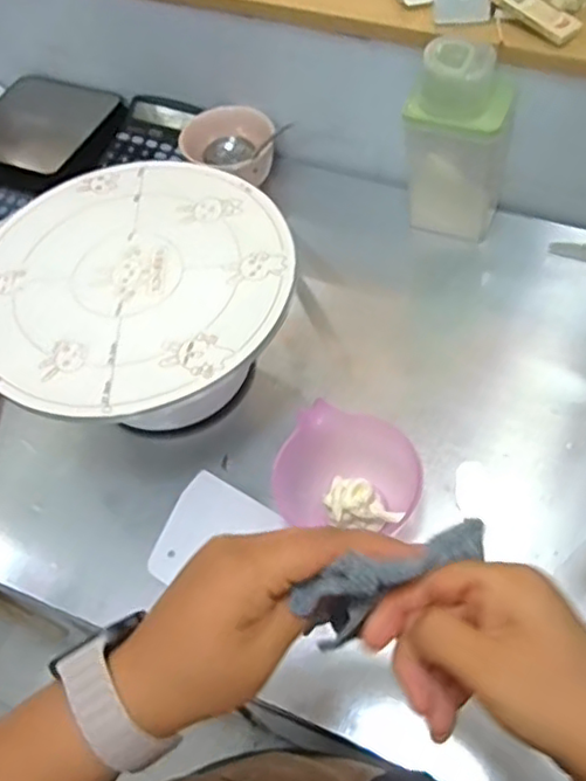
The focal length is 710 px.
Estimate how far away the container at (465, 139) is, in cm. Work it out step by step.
Edge pixels: (473, 40), (435, 232)
Actual size ≈ 21.2 cm
Size in the image = √((473 - 435)² + (232 - 40)²) = 196 px
Distance = focal length · actual size / size in the image = 710 · 21.2 / 196 = 76.8 cm
